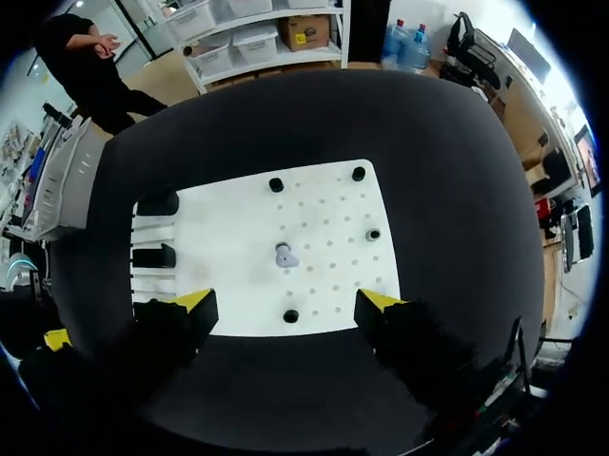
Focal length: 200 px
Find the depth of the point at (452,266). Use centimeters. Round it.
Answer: About 16 cm.
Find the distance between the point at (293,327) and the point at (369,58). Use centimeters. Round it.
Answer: I'd say 190 cm.
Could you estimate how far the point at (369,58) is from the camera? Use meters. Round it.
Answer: 1.18 m from the camera.
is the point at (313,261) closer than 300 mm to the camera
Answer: yes
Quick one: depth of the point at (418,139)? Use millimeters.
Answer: The depth is 199 mm.
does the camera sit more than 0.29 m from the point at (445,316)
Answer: no
